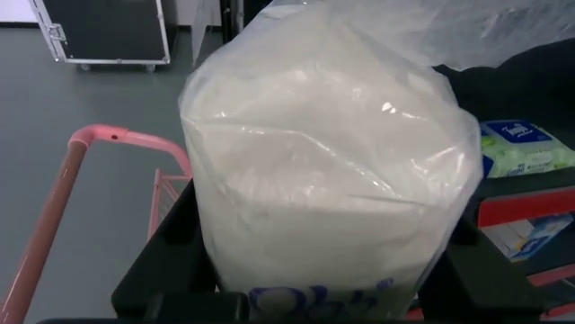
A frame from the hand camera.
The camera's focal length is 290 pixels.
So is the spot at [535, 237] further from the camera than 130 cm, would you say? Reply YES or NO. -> NO.
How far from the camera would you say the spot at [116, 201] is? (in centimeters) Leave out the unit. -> 147
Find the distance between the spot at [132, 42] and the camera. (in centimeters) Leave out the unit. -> 203
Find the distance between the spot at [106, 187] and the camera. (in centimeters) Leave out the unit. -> 151
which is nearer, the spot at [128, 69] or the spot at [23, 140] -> spot at [23, 140]
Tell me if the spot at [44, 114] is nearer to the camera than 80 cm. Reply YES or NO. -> NO.
